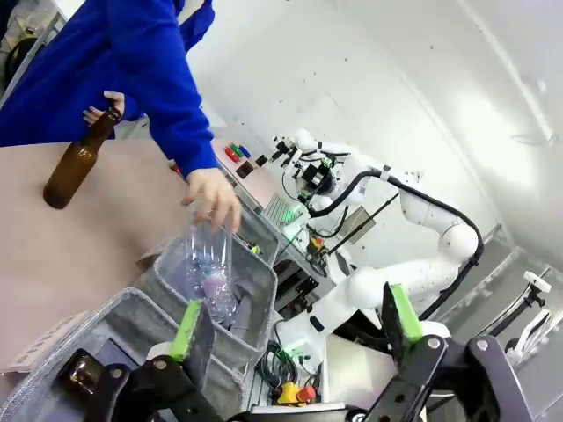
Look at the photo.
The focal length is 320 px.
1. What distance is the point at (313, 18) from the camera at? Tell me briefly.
265 cm from the camera.
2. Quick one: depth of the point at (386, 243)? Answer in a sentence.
It's 315 cm away.
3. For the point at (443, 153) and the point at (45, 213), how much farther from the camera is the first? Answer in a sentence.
The point at (443, 153) is farther by 243 cm.
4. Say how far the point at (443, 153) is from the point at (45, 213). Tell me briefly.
Estimated: 319 cm.
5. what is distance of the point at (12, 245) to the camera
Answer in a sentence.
I'd say 32 cm.
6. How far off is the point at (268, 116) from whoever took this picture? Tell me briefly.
303 cm, roughly.
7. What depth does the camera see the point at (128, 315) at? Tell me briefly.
Close to 38 cm.
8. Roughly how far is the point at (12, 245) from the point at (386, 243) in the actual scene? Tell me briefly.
Roughly 318 cm.
